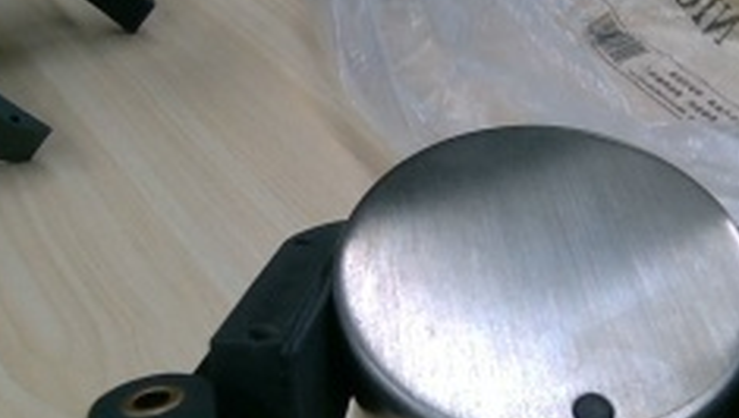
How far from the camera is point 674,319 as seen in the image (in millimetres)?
64

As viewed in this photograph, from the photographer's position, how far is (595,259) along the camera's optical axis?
7.0 cm

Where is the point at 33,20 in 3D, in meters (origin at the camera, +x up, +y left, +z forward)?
(0.090, 0.159, 0.354)

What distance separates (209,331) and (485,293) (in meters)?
0.17

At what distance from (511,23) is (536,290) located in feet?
0.48

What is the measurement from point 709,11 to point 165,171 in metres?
0.26

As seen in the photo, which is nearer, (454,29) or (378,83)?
(454,29)

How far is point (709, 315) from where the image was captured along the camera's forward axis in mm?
64

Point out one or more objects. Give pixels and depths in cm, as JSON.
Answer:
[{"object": "brushed steel lid", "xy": [545, 265], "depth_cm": 7.0}]

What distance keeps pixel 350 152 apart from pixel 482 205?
7.90 inches

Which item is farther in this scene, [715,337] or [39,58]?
[39,58]

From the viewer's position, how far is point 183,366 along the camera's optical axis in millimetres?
213

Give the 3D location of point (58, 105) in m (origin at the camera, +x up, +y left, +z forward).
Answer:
(0.043, 0.128, 0.306)

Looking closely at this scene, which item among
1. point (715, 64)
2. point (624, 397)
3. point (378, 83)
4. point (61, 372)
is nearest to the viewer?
point (624, 397)

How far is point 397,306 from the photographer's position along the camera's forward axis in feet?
0.23

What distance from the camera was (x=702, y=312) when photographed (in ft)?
0.21

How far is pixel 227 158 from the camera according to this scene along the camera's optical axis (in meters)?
0.28

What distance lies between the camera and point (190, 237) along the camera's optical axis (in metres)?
0.25
